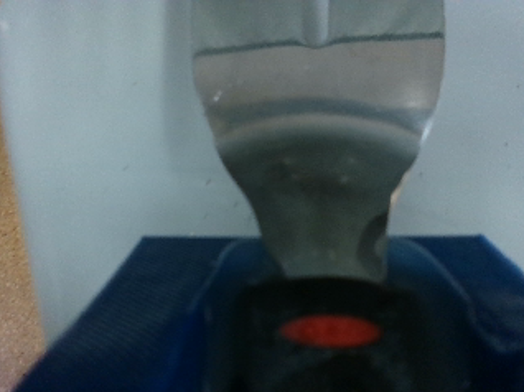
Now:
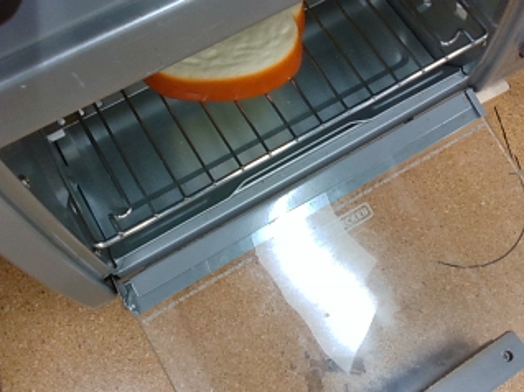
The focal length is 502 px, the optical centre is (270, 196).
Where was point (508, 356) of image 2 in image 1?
out of view
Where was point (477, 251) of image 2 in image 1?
out of view
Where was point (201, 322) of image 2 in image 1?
out of view
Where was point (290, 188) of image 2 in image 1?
out of view
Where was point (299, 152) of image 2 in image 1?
out of view
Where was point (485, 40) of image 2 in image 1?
out of view
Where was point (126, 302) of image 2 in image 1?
out of view
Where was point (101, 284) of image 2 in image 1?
out of view
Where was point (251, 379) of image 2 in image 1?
out of view
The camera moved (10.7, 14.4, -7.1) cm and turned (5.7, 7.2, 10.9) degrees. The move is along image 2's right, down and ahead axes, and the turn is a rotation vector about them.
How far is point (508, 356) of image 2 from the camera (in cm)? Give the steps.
In image 1: out of view, so can't triangulate
Depth: about 32.9 cm
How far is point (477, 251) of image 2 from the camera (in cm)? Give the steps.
In image 1: out of view, so can't triangulate
Depth: about 40.5 cm
